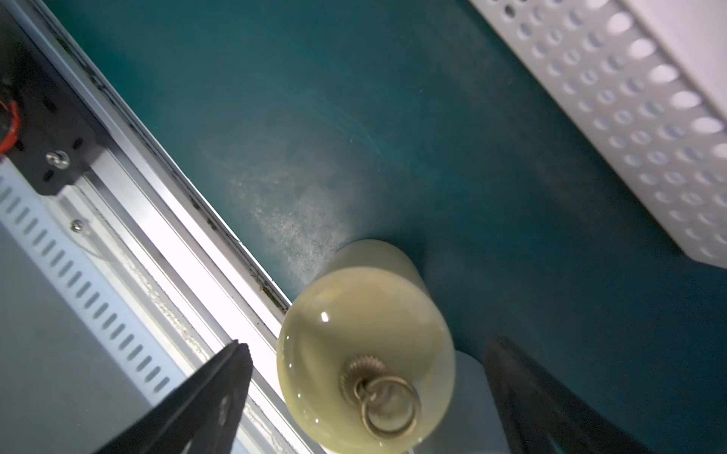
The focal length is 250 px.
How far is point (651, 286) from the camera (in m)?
0.190
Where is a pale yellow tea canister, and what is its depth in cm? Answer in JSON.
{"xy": [366, 315], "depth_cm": 10.7}
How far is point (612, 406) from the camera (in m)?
0.196
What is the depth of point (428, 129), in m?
0.192
